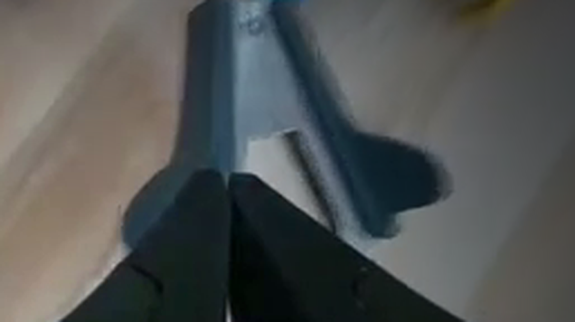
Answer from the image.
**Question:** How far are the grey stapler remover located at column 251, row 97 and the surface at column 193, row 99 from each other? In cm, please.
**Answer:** 1.2

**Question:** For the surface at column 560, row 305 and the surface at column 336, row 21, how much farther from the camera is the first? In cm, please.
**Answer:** 3.8

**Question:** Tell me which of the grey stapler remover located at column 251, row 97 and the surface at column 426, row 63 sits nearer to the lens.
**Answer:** grey stapler remover located at column 251, row 97

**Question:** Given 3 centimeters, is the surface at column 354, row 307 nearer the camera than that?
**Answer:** nope

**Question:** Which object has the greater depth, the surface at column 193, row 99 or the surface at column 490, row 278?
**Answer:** surface at column 490, row 278

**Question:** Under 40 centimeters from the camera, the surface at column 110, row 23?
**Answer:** yep

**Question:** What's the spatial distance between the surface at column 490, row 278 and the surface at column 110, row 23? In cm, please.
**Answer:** 13.4

